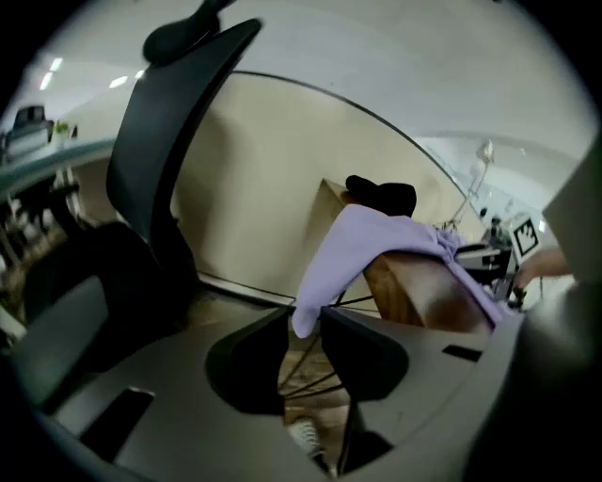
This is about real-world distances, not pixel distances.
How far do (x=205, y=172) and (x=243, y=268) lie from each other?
433 mm

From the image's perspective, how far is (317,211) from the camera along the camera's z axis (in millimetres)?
499

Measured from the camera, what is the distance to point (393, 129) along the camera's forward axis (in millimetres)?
356

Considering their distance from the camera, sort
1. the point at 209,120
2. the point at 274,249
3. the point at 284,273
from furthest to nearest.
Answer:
the point at 284,273
the point at 274,249
the point at 209,120

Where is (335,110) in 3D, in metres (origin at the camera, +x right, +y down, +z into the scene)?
(0.093, -0.385, 0.333)

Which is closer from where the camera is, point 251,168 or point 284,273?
point 251,168

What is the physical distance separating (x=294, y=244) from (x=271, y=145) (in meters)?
0.36

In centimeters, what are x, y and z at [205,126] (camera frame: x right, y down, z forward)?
(-31.9, -36.4, 33.1)

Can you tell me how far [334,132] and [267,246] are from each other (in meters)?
0.47

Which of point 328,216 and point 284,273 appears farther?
point 284,273

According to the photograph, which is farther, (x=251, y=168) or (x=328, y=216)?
(x=328, y=216)

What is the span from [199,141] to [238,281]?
24.75 inches

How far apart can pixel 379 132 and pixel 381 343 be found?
1.781 ft

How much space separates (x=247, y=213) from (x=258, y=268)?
268mm

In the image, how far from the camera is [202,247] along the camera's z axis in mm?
558

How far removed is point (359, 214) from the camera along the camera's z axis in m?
0.17

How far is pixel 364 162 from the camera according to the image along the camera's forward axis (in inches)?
16.32

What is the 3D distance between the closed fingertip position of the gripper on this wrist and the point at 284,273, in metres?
0.56

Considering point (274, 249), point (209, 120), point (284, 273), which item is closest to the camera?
point (209, 120)

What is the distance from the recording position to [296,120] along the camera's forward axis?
0.35 meters

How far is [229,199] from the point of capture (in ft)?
1.52

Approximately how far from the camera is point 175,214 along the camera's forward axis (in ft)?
1.55

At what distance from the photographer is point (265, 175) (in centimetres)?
43.0

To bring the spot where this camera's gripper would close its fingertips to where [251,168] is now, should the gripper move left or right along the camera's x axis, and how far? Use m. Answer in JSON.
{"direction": "left", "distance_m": 0.177}

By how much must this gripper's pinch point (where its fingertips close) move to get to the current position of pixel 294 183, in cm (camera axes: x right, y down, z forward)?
(-3.8, -23.8, 33.7)

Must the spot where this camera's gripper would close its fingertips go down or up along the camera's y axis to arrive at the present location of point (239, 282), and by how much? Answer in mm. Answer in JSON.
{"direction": "down", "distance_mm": 171}

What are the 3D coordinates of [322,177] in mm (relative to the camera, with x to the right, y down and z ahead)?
(59, -202, 440)
